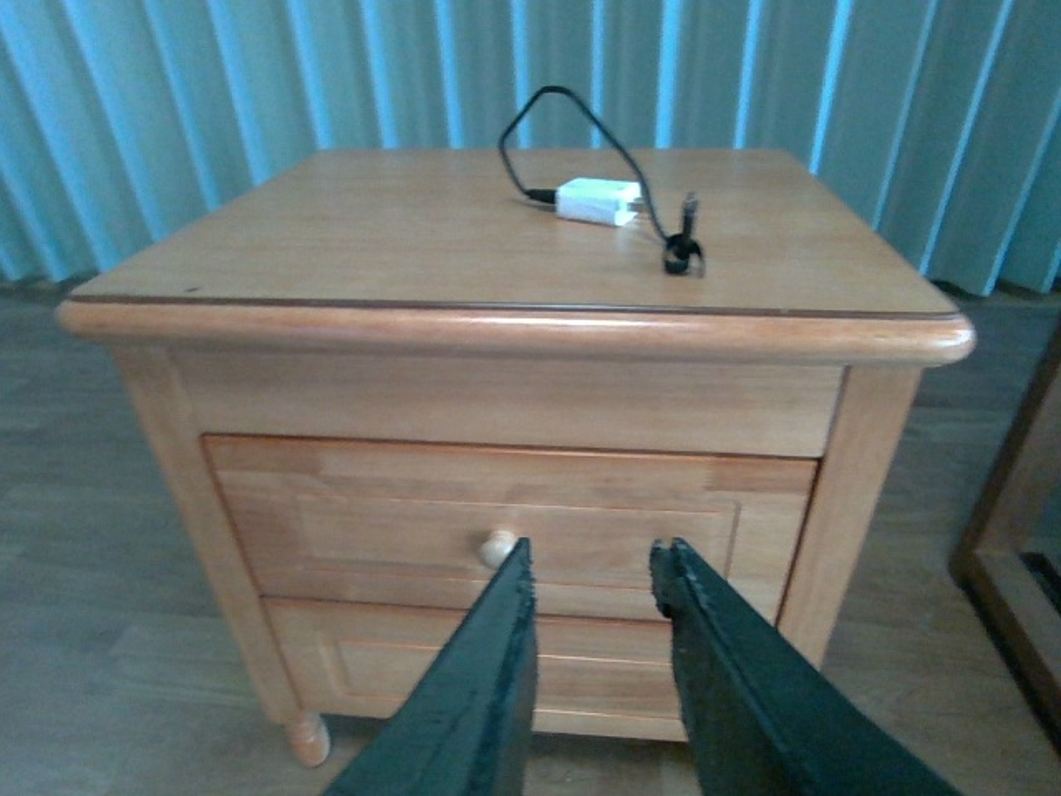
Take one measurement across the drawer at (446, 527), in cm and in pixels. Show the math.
Physical span ≈ 37.1 cm
Edge pixels: (232, 519), (794, 542)
Apparent span = √((794 − 232)² + (542 − 519)²) = 562 px
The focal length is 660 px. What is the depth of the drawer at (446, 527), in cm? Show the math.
Distance from the camera = focal length × physical span / apparent span = 660 × 37.1 / 562 = 43.6 cm
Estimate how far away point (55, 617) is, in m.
0.810
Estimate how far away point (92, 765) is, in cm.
65.5
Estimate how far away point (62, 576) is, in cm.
86.7
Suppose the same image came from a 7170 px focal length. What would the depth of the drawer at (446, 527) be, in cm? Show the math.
Distance from the camera = focal length × physical span / apparent span = 7170 × 37.1 / 562 = 473.3 cm
